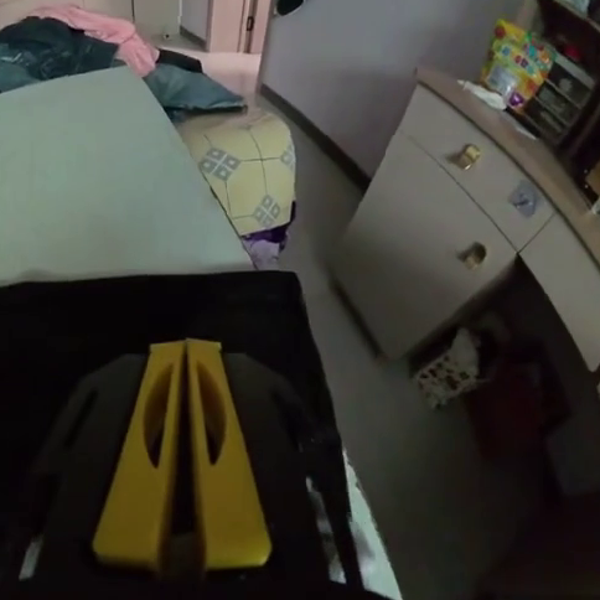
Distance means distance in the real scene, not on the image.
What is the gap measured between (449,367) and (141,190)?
1.253 metres

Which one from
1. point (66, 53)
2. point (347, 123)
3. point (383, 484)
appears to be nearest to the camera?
point (66, 53)

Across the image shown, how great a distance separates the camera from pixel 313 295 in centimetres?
150.7

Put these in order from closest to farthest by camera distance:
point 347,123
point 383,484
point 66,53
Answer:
point 66,53 < point 383,484 < point 347,123

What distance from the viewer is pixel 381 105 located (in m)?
1.641

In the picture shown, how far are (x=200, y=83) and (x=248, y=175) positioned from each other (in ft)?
1.685

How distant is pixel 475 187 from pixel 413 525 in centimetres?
107.6

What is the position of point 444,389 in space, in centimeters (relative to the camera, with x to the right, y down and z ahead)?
(57.6, 32.4, 132.2)

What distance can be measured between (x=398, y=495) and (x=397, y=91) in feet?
5.545

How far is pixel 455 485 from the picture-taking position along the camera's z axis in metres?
1.224

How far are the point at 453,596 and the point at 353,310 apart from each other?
1.210 meters

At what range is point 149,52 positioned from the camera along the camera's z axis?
0.922m

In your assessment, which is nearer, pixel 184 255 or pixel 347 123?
pixel 184 255

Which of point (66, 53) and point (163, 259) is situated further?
point (66, 53)

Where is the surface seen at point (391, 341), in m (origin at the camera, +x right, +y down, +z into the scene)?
(0.343, 0.145, 1.315)

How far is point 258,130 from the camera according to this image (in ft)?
2.873

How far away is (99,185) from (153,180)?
57 millimetres

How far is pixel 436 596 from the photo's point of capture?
0.960 m

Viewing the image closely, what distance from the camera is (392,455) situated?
121.4cm

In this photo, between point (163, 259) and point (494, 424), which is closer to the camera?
point (163, 259)

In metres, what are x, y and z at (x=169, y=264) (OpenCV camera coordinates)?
(-0.109, -0.032, 0.283)

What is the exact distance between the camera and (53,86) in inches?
17.38

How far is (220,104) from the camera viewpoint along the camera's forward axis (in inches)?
38.91
